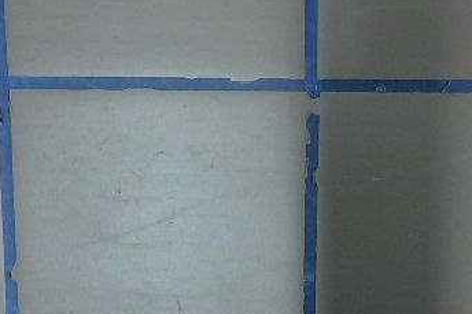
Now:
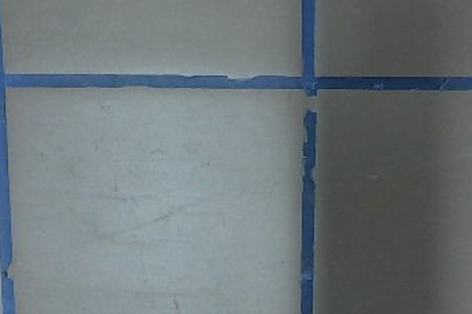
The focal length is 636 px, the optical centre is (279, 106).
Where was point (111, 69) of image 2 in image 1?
[115, 71]
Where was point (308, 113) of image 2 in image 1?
[310, 115]
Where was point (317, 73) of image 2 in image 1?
[320, 75]
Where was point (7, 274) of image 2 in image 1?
[11, 276]
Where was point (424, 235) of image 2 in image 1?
[426, 237]
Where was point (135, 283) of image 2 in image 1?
[138, 284]
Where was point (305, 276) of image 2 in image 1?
[307, 278]
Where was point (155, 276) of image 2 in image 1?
[158, 277]
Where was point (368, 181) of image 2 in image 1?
[370, 183]
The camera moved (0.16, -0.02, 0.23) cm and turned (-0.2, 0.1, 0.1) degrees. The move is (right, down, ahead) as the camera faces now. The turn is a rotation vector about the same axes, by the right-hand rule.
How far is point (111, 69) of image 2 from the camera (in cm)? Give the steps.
In image 1: (115, 71)
Lens distortion: small
Without the rotation = (115, 71) rotated by (0.2, -0.1, -0.1) degrees = (114, 69)
Shift in x = 114 - 111 = 3 px, too small to triangulate
Estimated depth ≈ 48.9 cm
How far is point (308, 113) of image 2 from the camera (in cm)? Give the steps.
In image 1: (310, 115)
Lens distortion: small
Without the rotation = (310, 115) rotated by (0.2, -0.1, -0.1) degrees = (309, 113)
Shift in x = 309 - 308 = 1 px, too small to triangulate
Estimated depth ≈ 49.3 cm
